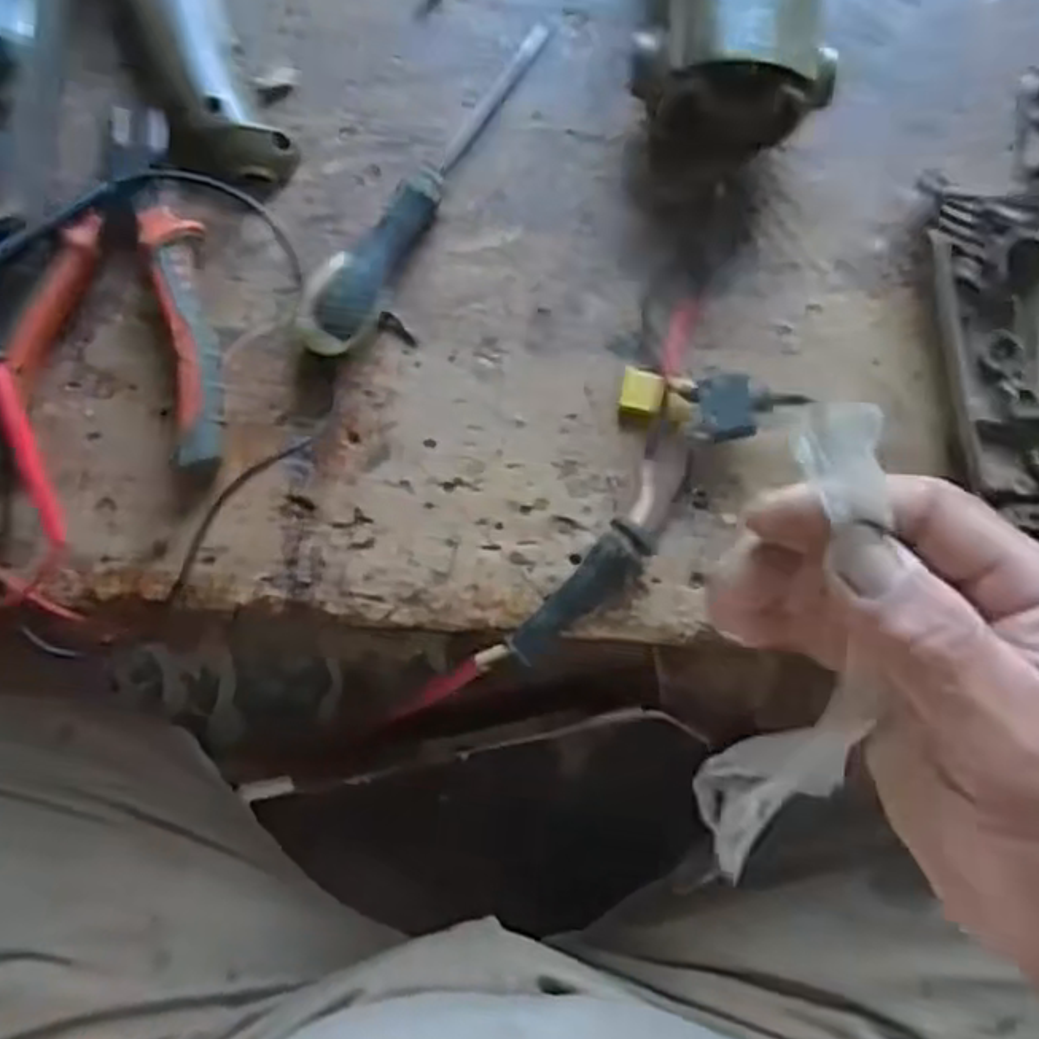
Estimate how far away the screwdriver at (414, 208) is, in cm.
43.1
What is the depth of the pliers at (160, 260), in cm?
41.3
